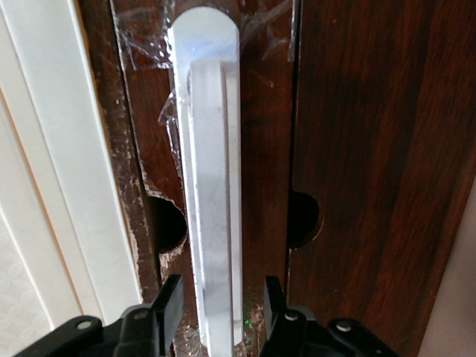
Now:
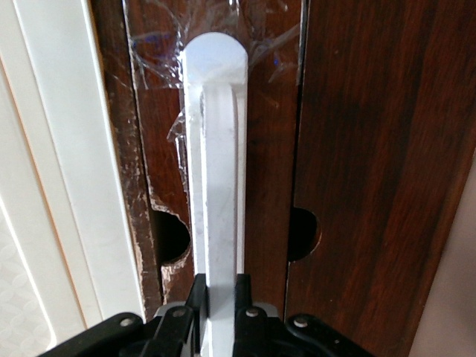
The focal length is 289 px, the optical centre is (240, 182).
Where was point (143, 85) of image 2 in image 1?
[131, 66]
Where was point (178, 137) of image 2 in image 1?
[169, 119]
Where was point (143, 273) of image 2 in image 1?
[139, 262]
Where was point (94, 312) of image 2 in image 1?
[92, 302]
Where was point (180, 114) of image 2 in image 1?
[170, 96]
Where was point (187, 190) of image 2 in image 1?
[181, 175]
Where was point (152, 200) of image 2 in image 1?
[146, 186]
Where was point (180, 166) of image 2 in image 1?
[173, 150]
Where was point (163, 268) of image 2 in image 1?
[160, 255]
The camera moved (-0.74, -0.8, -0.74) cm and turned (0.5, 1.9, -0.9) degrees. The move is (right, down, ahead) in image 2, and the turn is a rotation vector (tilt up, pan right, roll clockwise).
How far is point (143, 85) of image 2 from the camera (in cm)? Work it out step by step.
Match in image 1: (131, 66)
Lens distortion: small
Without the rotation = (131, 66) rotated by (-0.5, -1.9, 0.9) degrees = (122, 66)
Parallax in x = 122 − 143 = -21 px
Pixels from centre = 122 − 240 = -118 px
Depth = (focal length × move right − pixels from centre × move ahead) ÷ parallax = (289 × (-0.74) − (-118) × (-0.74)) ÷ (-21) = (-213.86 − 87.32) ÷ (-21) = -301.18 ÷ (-21) = 14.3 cm
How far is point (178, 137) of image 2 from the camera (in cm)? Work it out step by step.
Match in image 1: (169, 119)
Lens distortion: small
Without the rotation = (169, 119) rotated by (-0.5, -1.9, 0.9) degrees = (160, 120)
Parallax in x = 160 − 178 = -18 px
Pixels from centre = 160 − 240 = -80 px
Depth = (focal length × move right − pixels from centre × move ahead) ÷ parallax = (289 × (-0.74) − (-80) × (-0.74)) ÷ (-18) = (-213.86 − 59.2) ÷ (-18) = -273.06 ÷ (-18) = 15.2 cm
